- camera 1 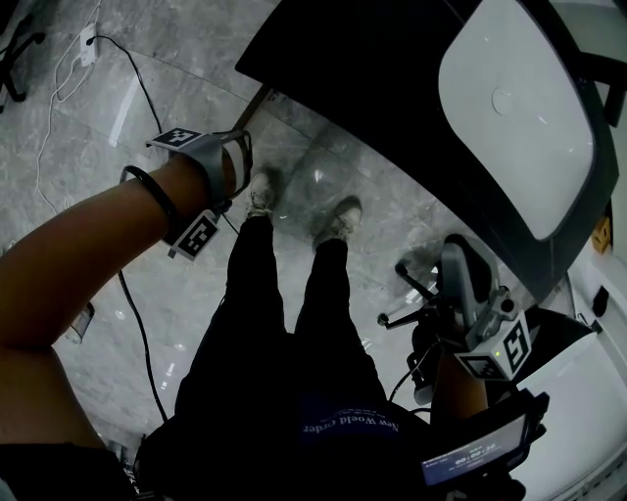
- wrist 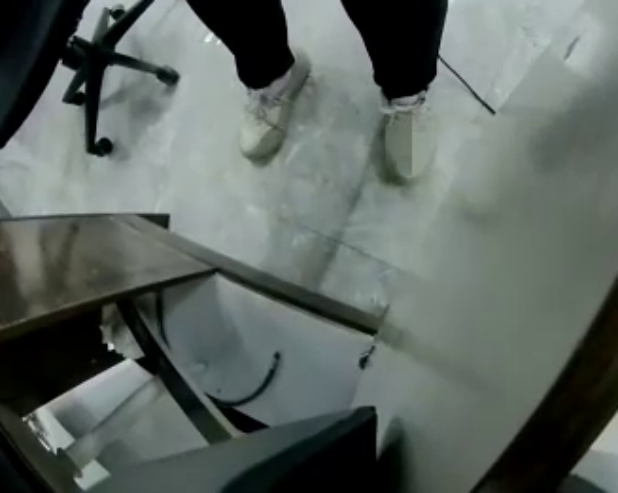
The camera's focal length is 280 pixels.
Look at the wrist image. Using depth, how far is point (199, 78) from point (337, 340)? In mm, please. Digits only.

856

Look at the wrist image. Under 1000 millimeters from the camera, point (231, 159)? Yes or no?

Yes

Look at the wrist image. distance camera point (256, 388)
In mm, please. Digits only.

571

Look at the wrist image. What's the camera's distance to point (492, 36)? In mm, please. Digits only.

530

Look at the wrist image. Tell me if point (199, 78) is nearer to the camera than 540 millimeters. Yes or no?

No

